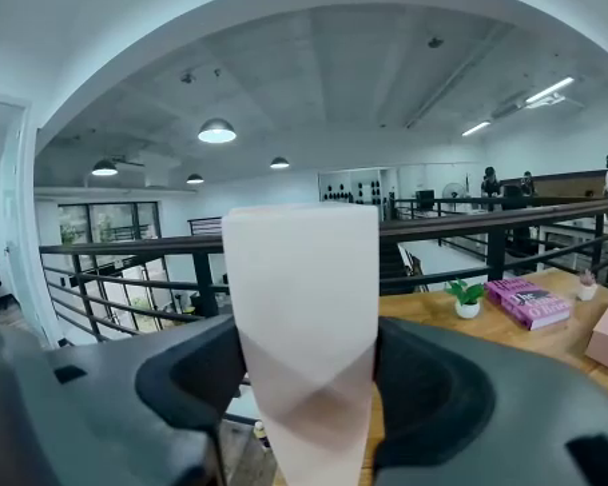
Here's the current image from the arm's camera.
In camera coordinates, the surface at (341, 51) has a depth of 236 centimetres.
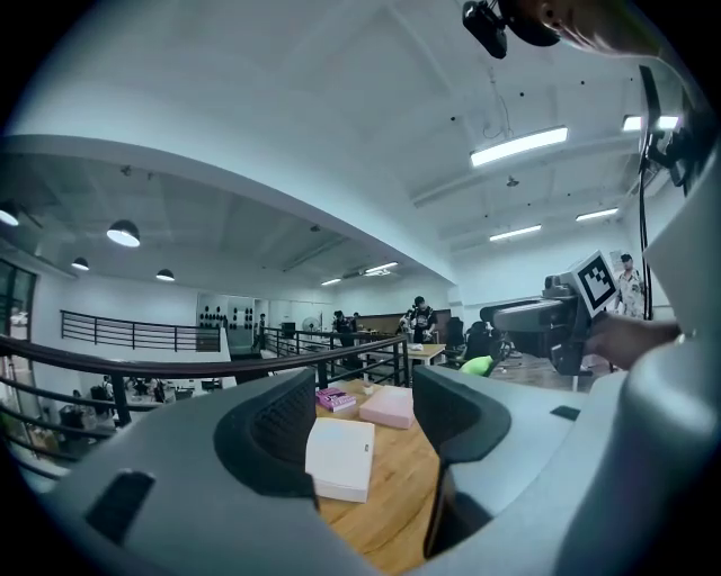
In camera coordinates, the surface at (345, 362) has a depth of 310 centimetres.
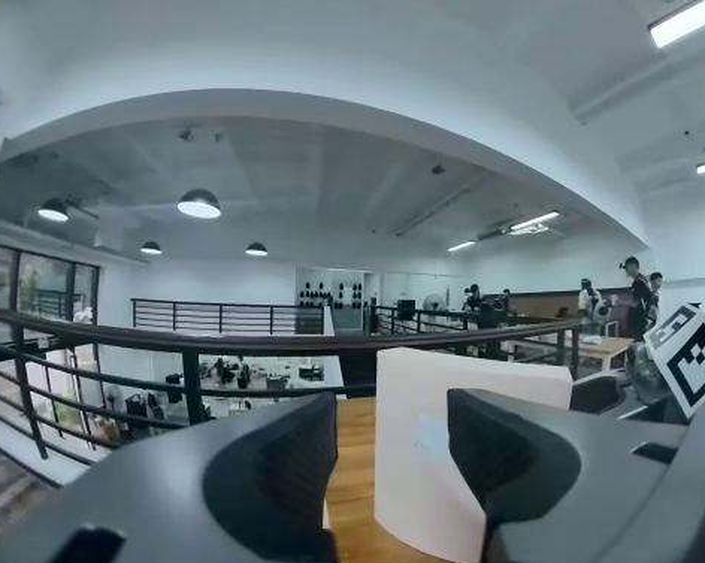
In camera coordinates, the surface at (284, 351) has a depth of 92 centimetres.
